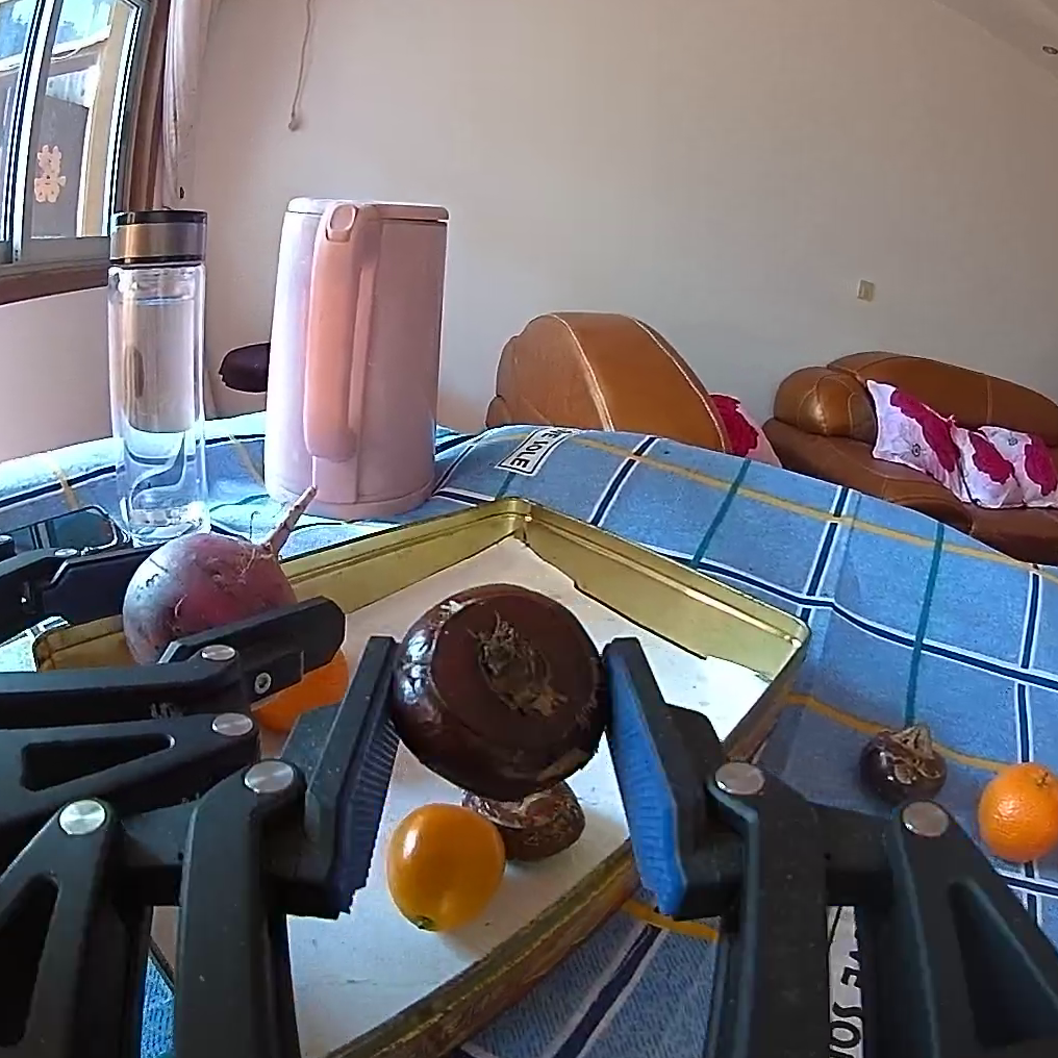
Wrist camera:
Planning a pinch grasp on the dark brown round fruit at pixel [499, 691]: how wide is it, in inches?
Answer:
About 1.5 inches.
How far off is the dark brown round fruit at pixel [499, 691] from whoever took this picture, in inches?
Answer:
About 4.0 inches.
